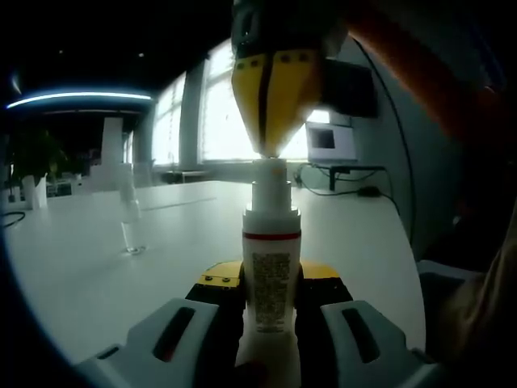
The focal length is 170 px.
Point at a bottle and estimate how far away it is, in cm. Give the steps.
Location: (271, 230)
Edge pixels: (243, 245), (300, 245)
Apparent span = 300 - 243 = 57 px
Physical span ≈ 2.6 cm
Depth = focal length · physical span / apparent span = 170 · 2.6 / 57 = 7.8 cm
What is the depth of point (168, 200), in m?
0.559
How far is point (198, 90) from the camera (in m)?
2.229
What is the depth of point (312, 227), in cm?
30.3
